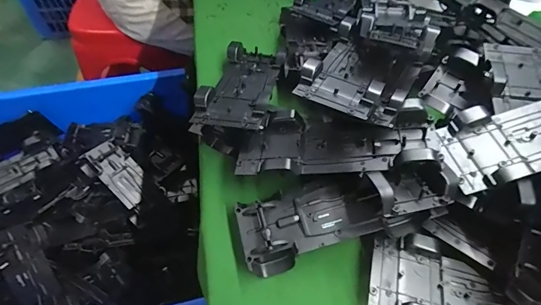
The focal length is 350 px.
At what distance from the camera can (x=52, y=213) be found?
671mm

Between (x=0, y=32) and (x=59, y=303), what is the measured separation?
1.91 meters

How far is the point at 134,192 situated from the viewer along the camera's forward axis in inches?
26.15

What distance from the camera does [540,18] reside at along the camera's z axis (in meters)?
0.58

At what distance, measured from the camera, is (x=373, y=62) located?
0.42 metres

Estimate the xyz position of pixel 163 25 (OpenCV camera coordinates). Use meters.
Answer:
(-0.279, -0.333, 0.944)

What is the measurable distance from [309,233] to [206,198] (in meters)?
0.12

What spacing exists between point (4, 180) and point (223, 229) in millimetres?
510

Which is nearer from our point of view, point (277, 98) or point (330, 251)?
point (330, 251)

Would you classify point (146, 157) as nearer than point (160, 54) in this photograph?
Yes

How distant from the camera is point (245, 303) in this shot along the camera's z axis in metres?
0.31

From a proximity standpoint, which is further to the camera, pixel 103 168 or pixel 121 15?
pixel 121 15

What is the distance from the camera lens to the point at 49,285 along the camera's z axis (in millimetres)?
602

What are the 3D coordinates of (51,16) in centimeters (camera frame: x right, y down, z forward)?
(-105.7, -65.4, 176.3)

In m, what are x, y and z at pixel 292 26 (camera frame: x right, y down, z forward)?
(0.033, -0.185, 0.518)

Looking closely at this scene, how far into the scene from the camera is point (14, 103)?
0.73 m

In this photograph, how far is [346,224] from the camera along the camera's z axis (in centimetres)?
32.4

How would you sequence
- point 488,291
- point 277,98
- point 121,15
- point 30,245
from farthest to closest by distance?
point 121,15 → point 30,245 → point 277,98 → point 488,291

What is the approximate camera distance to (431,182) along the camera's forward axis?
1.069 feet

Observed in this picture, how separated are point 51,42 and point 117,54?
2.707ft

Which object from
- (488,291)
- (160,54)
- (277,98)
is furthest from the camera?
(160,54)

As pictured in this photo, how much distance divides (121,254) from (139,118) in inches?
10.81

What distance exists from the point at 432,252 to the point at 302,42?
30.8 cm
